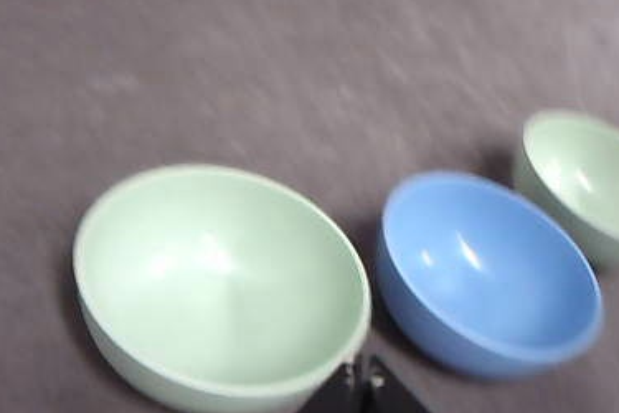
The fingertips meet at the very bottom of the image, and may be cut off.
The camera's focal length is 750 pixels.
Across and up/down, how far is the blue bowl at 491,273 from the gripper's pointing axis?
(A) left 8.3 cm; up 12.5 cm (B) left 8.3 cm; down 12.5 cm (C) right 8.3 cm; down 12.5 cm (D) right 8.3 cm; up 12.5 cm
(C)

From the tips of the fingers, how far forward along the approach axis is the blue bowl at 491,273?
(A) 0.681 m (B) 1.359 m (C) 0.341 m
(C)

